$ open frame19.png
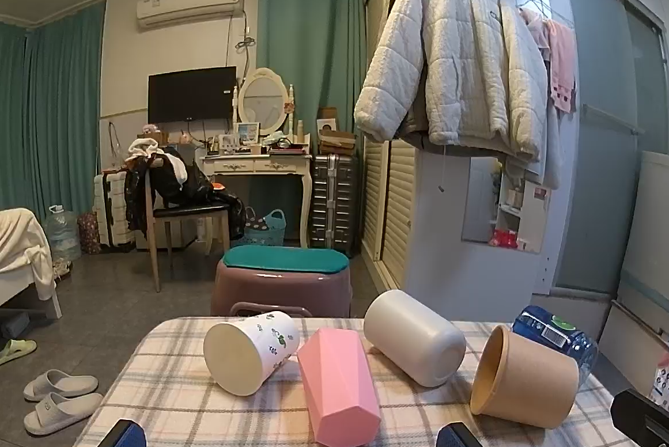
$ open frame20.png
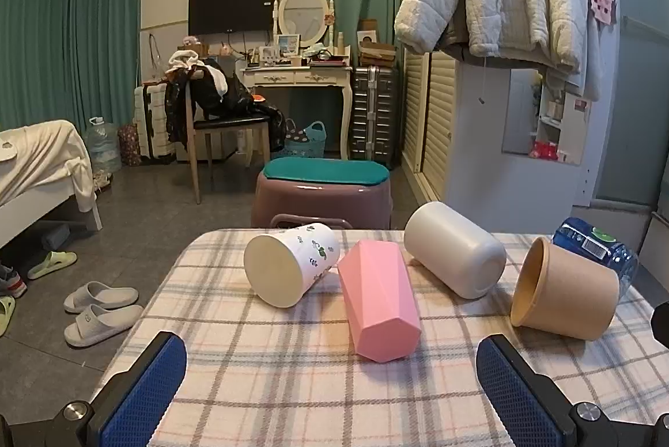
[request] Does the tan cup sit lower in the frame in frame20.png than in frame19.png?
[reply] No
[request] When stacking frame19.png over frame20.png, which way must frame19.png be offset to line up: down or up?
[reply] Up
